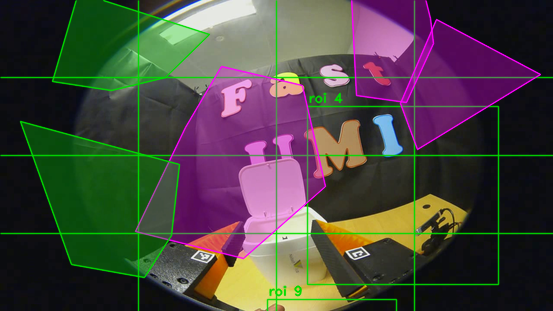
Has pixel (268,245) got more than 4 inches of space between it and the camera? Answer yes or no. yes
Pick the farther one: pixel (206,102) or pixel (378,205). pixel (206,102)
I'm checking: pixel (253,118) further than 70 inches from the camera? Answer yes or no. no
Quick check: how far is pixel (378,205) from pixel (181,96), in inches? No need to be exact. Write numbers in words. sixty-two inches
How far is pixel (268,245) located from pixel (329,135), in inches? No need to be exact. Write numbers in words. twenty-six inches
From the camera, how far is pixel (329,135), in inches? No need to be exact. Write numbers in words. twenty-seven inches
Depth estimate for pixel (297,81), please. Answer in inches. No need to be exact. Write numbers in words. thirty inches
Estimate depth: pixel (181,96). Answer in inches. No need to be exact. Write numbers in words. twenty-nine inches
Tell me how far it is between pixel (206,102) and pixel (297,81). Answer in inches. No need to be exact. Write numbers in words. twenty-nine inches
